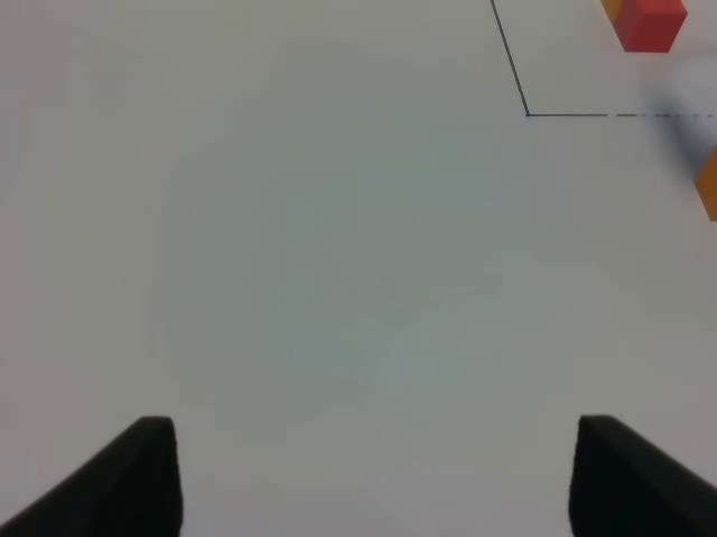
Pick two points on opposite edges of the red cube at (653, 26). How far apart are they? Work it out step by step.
Physical span ≈ 5.5 cm
Endpoints: (615, 26), (680, 26)
Apparent span = 680 − 615 = 65 px
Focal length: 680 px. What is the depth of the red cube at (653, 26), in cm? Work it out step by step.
Depth = focal length × physical span ÷ apparent span = 680 × 5.5 ÷ 65 = 57.5 cm
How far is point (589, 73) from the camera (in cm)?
58.6
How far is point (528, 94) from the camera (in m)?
0.561
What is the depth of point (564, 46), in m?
0.608
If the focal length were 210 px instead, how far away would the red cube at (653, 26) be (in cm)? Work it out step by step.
Depth = focal length × physical span ÷ apparent span = 210 × 5.5 ÷ 65 = 17.8 cm
